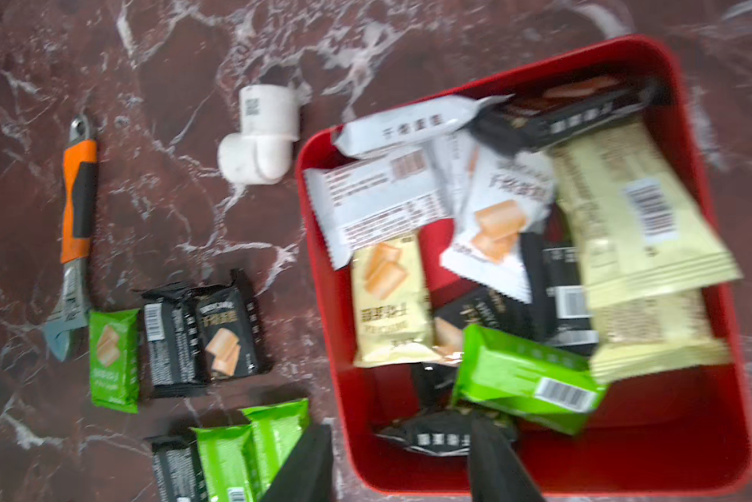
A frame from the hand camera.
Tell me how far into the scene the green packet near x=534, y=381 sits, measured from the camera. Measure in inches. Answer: 8 in
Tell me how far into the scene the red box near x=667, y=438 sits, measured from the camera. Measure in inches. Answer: 8 in
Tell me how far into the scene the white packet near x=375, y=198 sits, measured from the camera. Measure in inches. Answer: 9 in
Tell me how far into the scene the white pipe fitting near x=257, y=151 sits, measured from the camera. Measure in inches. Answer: 10 in
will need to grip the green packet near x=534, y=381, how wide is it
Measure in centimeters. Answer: 4 cm
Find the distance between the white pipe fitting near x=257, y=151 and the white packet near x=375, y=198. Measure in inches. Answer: 3 in
